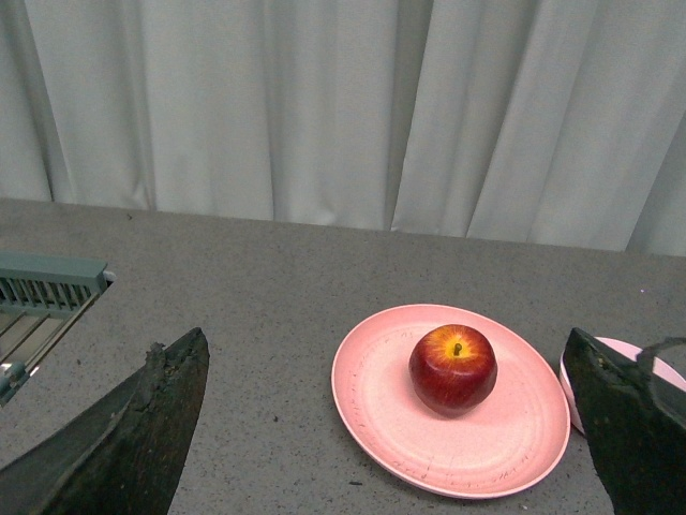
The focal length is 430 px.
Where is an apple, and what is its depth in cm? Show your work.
Location: (453, 367)
Edges: (414, 389), (493, 349)
Span in pixels = sqrt((493 - 414)**2 + (389 - 349)**2) = 89 px
Actual span ~ 8.0 cm
Distance from the camera = focal length * actual span / span in pixels = 430 * 8.0 / 89 = 38.7 cm
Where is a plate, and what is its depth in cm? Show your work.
Location: (494, 451)
Edges: (340, 346), (560, 456)
Span in pixels = sqrt((560 - 340)**2 + (456 - 346)**2) = 246 px
Actual span ~ 22.3 cm
Distance from the camera = focal length * actual span / span in pixels = 430 * 22.3 / 246 = 39.0 cm
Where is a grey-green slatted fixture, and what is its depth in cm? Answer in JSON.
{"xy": [46, 290], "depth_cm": 60.7}
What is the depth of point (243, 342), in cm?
49.3
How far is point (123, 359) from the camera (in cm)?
46.3
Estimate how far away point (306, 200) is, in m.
0.717
